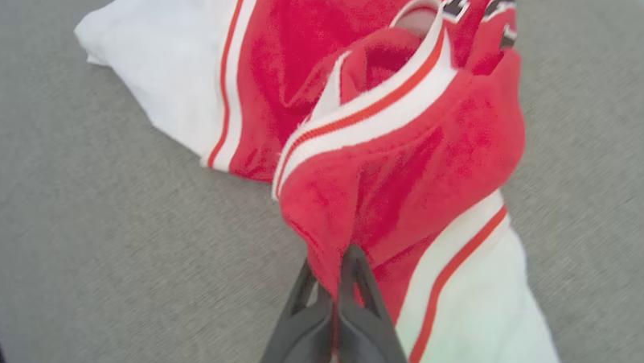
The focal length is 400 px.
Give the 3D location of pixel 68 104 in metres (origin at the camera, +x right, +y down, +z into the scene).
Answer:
(-0.161, -0.049, 0.258)

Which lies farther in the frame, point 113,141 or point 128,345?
point 113,141

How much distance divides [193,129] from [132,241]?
70mm

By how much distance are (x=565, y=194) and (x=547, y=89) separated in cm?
7.3

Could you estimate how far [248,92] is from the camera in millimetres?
220

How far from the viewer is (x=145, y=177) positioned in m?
0.228

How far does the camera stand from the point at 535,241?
19.5cm

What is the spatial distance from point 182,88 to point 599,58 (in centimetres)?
26.6

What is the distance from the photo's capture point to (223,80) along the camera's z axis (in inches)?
8.80

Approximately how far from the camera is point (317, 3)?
8.85 inches

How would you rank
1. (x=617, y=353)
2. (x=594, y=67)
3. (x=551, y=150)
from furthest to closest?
(x=594, y=67) > (x=551, y=150) > (x=617, y=353)

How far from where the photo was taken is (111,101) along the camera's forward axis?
0.835ft

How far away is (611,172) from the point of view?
21.5 centimetres

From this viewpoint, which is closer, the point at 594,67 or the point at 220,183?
the point at 220,183

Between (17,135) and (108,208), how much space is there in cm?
9.2

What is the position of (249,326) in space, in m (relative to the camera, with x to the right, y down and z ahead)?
(-0.035, 0.070, 0.187)

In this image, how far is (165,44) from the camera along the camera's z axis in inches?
9.76

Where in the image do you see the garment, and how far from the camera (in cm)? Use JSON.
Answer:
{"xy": [331, 2], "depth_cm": 22.0}
